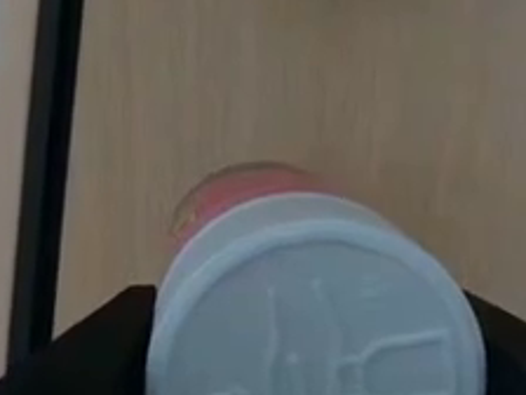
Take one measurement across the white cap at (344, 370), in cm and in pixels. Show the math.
Actual span ≈ 3.7 cm
Opposite edges: (149, 370), (482, 370)
Apparent span = 482 - 149 = 333 px
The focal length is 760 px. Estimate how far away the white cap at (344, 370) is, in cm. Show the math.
Distance = focal length × actual span / apparent span = 760 × 3.7 / 333 = 8.4 cm
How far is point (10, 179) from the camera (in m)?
0.194
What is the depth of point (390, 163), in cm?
16.4
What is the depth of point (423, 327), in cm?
8.3
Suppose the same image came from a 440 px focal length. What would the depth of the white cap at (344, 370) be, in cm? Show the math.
Distance = focal length × actual span / apparent span = 440 × 3.7 / 333 = 4.9 cm
